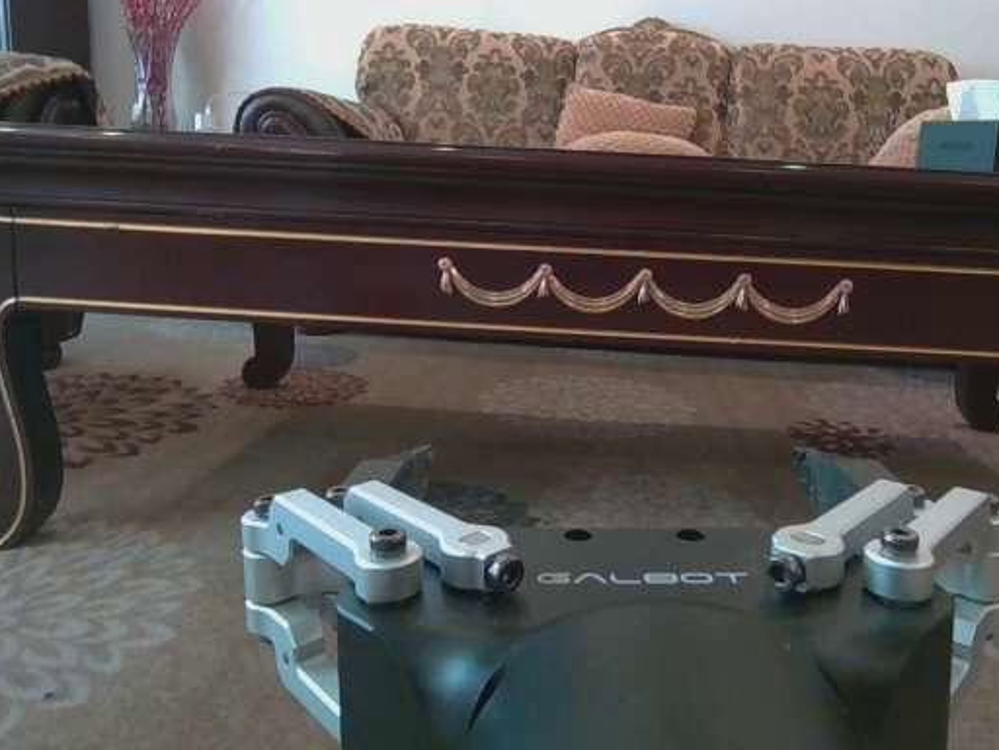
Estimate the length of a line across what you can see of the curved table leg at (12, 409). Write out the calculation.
Real size ≈ 29.4 cm
Edge pixels: (12, 311), (12, 545)
Apparent size = 545 − 311 = 234 px
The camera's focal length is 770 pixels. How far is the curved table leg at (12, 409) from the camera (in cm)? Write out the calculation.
Depth = focal length × real size ÷ apparent size = 770 × 29.4 ÷ 234 = 96.7 cm
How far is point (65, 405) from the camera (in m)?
1.451
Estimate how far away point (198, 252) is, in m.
0.864
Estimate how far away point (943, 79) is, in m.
2.519
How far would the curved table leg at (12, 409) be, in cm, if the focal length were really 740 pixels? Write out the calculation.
Depth = focal length × real size ÷ apparent size = 740 × 29.4 ÷ 234 = 93.0 cm
